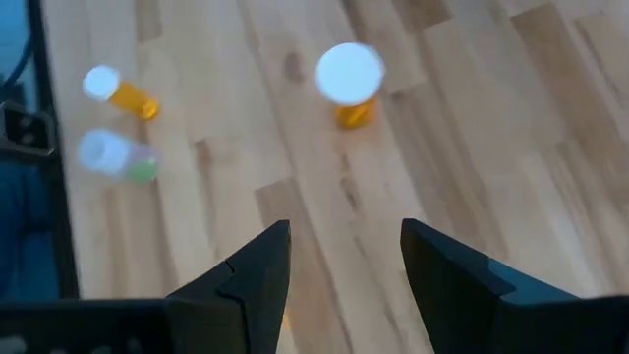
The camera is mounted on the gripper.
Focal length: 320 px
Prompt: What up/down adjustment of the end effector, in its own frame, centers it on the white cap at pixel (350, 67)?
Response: Up: 0.050m.

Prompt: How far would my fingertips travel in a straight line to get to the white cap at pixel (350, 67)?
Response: Approximately 0.147m.

